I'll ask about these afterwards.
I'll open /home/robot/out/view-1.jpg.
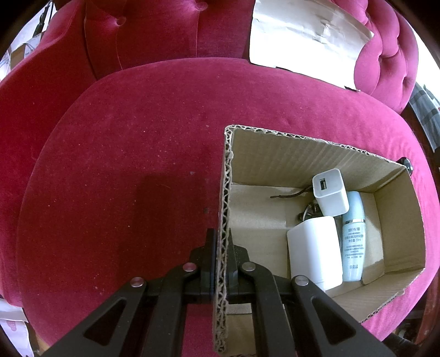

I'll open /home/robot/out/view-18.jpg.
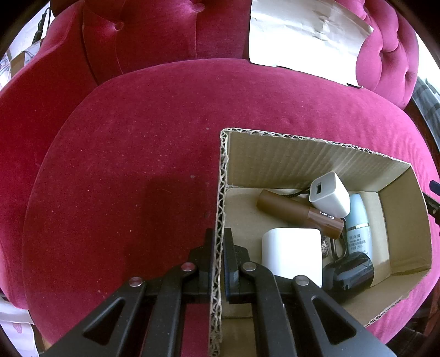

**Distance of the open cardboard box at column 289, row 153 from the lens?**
104 mm

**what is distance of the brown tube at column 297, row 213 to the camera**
117 mm

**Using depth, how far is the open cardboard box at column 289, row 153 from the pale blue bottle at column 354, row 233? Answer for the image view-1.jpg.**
100 mm

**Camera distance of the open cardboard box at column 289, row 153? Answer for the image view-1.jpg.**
107 mm

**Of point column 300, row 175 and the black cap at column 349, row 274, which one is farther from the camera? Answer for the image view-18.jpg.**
point column 300, row 175

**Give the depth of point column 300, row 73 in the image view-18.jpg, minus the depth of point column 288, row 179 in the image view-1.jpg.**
117 mm

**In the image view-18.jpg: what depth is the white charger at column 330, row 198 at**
105 mm

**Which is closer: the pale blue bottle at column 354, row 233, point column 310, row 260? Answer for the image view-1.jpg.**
point column 310, row 260

